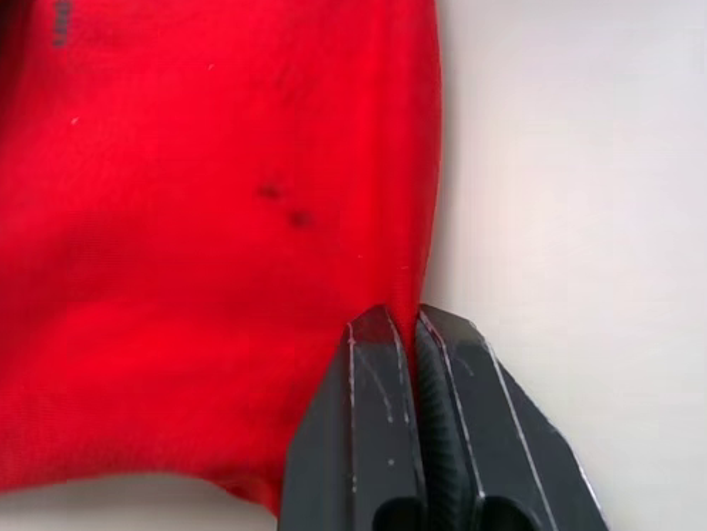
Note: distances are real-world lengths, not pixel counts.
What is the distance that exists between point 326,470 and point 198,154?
9.4cm

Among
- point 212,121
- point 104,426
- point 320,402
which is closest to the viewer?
point 320,402

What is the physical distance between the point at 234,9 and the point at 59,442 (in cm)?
10.7

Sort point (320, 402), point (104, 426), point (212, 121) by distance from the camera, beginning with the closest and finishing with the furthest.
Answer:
point (320, 402), point (104, 426), point (212, 121)

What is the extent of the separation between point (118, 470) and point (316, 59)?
3.71 inches

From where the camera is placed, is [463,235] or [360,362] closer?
[360,362]

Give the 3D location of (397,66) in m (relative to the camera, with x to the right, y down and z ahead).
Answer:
(0.009, -0.042, 0.119)

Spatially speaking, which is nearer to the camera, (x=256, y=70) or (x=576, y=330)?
(x=576, y=330)

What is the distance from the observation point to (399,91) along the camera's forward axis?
11.7 cm

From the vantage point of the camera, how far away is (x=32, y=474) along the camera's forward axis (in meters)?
0.101

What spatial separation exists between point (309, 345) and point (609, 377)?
0.049 metres

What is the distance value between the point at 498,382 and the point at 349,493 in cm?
2.5

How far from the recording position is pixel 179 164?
133 mm

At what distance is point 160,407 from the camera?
0.095m

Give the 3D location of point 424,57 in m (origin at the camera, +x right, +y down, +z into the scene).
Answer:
(0.015, -0.045, 0.122)

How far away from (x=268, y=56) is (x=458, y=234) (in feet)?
0.205

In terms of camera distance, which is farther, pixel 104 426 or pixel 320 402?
pixel 104 426

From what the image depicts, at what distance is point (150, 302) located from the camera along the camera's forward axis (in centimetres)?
10.8

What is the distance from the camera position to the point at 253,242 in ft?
0.365

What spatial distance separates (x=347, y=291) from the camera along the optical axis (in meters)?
0.100

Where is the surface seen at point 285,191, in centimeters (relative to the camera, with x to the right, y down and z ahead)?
(-1.4, -1.5, 11.8)

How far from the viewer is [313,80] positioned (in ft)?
0.416

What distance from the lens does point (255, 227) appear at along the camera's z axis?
11.4 centimetres
